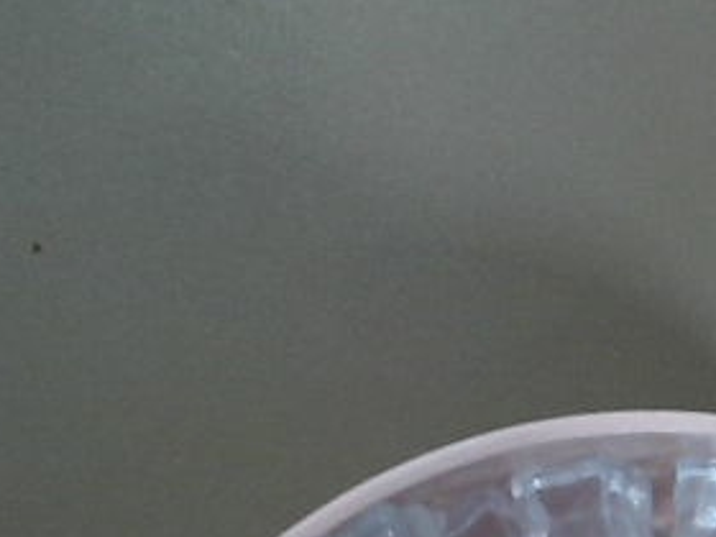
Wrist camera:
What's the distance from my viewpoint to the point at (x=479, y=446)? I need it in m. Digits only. 0.184
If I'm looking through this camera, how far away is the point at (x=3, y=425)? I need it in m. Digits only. 0.276
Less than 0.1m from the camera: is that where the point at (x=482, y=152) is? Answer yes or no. No.
